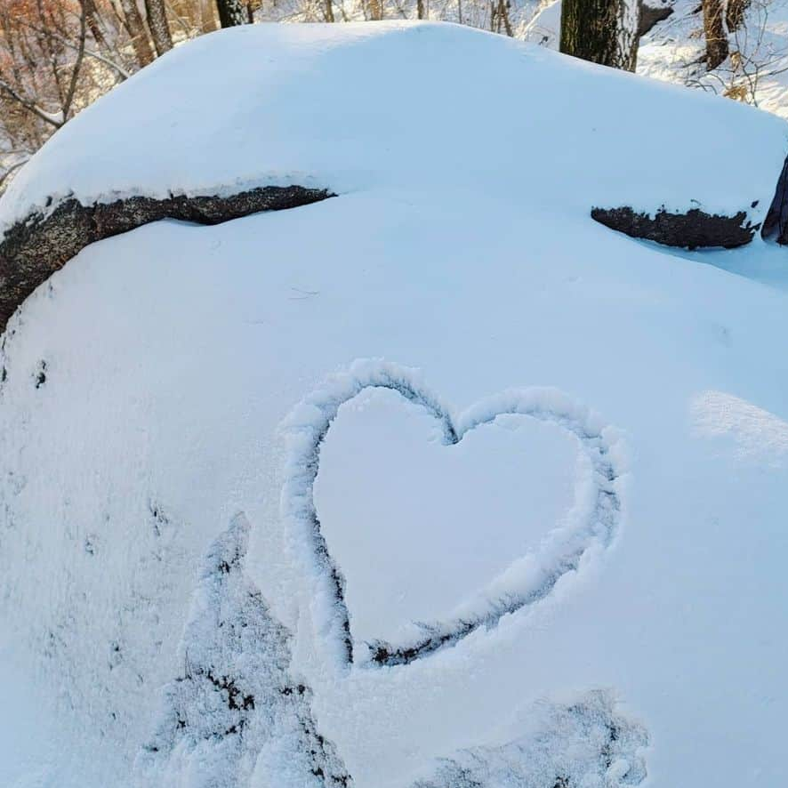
What would you say the width of the heart drawn in snow located at (508, 584) is? Reply in plain English.
Something like 360 mm.
What distance separates the heart drawn in snow located at (508, 584) from the camera? Reply in plain English.
842 mm, roughly.
